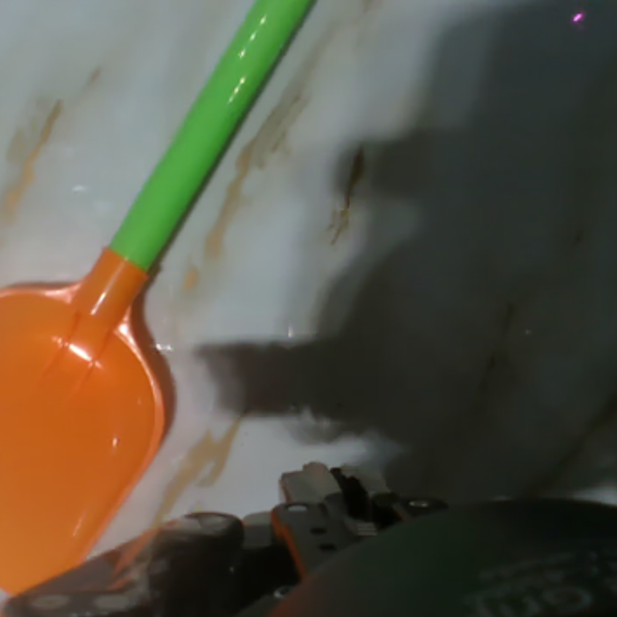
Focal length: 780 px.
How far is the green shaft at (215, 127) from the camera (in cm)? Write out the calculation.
Actual size ≈ 1.9 cm
Endpoints: (189, 112), (230, 136)
Size in pixels = √((230 − 189)² + (136 − 112)²) = 48 px
Distance = focal length × actual size / size in pixels = 780 × 1.9 / 48 = 30.9 cm
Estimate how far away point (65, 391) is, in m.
0.339
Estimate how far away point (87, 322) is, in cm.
32.7
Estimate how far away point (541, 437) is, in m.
0.355
